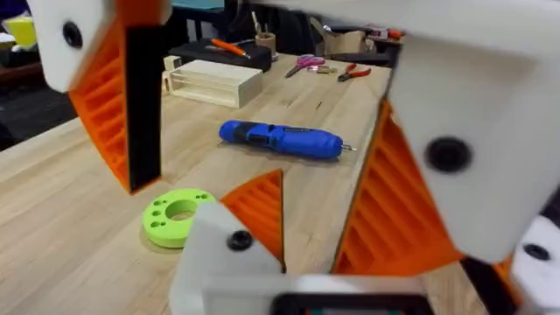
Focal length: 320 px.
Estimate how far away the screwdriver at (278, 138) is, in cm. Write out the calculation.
True size ≈ 23.0 cm
Endpoints: (220, 130), (355, 149)
Size in pixels = √((355 − 220)² + (149 − 130)²) = 136 px
Depth = focal length × true size ÷ size in pixels = 320 × 23.0 ÷ 136 = 54.1 cm
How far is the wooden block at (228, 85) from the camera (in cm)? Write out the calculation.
True size ≈ 21.1 cm
Endpoints: (169, 76), (261, 90)
Size in pixels = √((261 − 169)² + (90 − 76)²) = 93 px
Depth = focal length × true size ÷ size in pixels = 320 × 21.1 ÷ 93 = 72.6 cm
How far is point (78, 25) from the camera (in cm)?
13.9
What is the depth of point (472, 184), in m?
0.092
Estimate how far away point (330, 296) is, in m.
0.097
